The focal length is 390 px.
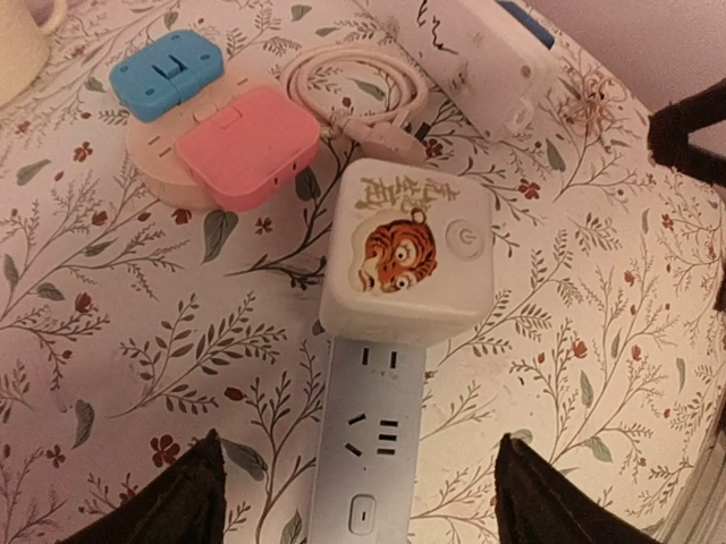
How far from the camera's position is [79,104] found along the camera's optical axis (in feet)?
0.738

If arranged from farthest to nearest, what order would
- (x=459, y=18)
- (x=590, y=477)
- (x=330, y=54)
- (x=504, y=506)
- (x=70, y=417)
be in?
(x=330, y=54)
(x=459, y=18)
(x=590, y=477)
(x=70, y=417)
(x=504, y=506)

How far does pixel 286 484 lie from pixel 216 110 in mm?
204

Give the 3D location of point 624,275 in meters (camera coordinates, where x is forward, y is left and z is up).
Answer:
(0.242, -0.197, -0.007)

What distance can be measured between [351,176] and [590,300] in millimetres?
194

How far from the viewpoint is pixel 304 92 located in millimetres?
227

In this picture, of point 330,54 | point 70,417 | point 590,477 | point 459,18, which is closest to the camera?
point 70,417

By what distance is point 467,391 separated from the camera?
0.643 feet

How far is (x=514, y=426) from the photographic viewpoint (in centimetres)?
19.2

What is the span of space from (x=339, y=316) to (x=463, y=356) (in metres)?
0.103

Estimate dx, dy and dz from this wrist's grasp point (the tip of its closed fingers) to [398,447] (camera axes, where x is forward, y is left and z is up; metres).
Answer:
(0.061, -0.017, -0.026)

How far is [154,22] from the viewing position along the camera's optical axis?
26.7 cm

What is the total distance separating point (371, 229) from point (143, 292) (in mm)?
139

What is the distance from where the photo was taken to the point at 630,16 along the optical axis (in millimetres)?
322

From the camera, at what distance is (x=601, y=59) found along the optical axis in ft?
1.259

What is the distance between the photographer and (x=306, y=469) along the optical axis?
17.0cm

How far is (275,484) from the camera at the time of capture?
6.49 inches

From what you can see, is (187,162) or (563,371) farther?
(563,371)

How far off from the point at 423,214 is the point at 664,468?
0.864 feet

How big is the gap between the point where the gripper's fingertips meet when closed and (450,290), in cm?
6.0

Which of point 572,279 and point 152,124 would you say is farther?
point 572,279

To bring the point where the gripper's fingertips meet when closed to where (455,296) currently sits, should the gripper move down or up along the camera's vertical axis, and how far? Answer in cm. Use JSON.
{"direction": "up", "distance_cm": 4.2}

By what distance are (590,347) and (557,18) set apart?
0.434 m

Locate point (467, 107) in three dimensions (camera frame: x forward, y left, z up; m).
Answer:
(0.258, -0.079, 0.116)

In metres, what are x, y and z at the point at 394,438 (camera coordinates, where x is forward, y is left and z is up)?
(0.156, -0.015, -0.074)

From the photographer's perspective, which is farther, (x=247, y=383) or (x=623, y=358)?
(x=623, y=358)

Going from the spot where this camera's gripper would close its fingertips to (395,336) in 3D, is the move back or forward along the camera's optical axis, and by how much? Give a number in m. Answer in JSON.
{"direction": "forward", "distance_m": 0.053}
